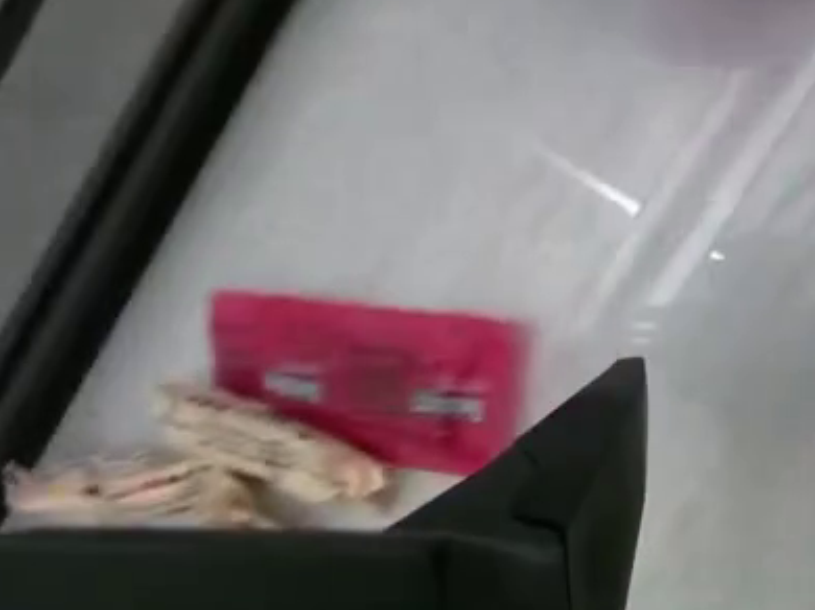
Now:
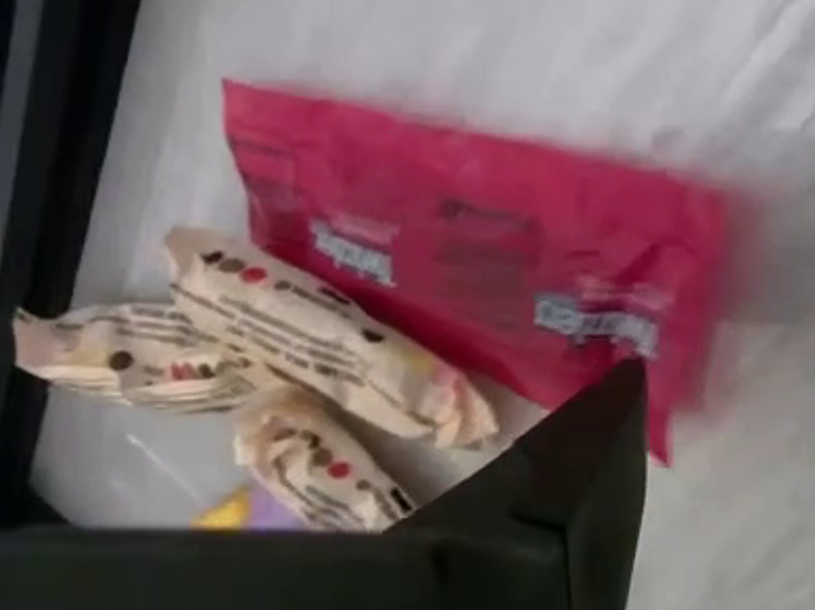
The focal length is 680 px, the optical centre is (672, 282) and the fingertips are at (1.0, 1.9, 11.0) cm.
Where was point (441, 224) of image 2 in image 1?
[352, 361]
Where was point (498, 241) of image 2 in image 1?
[388, 366]
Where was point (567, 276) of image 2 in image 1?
[430, 381]
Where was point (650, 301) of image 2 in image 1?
[481, 388]
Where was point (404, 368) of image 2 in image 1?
[325, 452]
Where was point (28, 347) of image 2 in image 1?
[13, 492]
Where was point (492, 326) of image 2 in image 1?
[385, 415]
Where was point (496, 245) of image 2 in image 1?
[387, 368]
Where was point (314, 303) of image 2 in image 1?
[266, 418]
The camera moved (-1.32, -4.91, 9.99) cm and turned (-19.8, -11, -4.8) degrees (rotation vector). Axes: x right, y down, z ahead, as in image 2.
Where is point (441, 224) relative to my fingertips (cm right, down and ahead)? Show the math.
In image 1: (352, 361)
Lens distortion: small
Corrected for the turn = (352, 361) rotated by (19.8, 11, 4.8) degrees = (499, 104)
Shift in y = 104 - 224 = -120 px
Pixels from centre = 104 - 282 = -178 px
Depth = (focal length * move down - pixels from centre * move ahead) / shift = (680 * (-4.91) - (-178) * 9.99) / (-120) = (-3338.8 - (-1778.22)) / (-120) = -1560.58 / (-120) = 13.0 cm
Right of the camera = (x - centre x) * depth / focal length = (441 - 672) * 13.0 / 680 = -4.4 cm
Down from the camera = (y - centre y) * depth / focal length = (224 - 282) * 13.0 / 680 = -1.1 cm
From the fingertips = (right, down, depth) - fingertips = (-4.4, -1.1, 13.0) - (1.0, 1.9, 11.0) = (-5.4, -3.0, 2.0) cm
If I closed now, would that point be between the fingertips? no
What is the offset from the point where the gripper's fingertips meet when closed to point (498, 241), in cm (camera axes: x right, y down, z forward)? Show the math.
In image 1: (388, 366)
Lens distortion: small
Corrected for the turn = (388, 366) rotated by (19.8, 11, 4.8) degrees = (532, 111)
Shift in y = 111 - 241 = -130 px
Pixels from centre = 111 - 282 = -171 px
Depth = (focal length * move down - pixels from centre * move ahead) / shift = (680 * (-4.91) - (-171) * 9.99) / (-130) = (-3338.8 - (-1708.29)) / (-130) = -1630.51 / (-130) = 12.5 cm
Right of the camera = (x - centre x) * depth / focal length = (498 - 672) * 12.5 / 680 = -3.2 cm
Down from the camera = (y - centre y) * depth / focal length = (241 - 282) * 12.5 / 680 = -0.8 cm
From the fingertips = (right, down, depth) - fingertips = (-3.2, -0.8, 12.5) - (1.0, 1.9, 11.0) = (-4.2, -2.7, 1.5) cm
If I closed now, would that point be between the fingertips? no
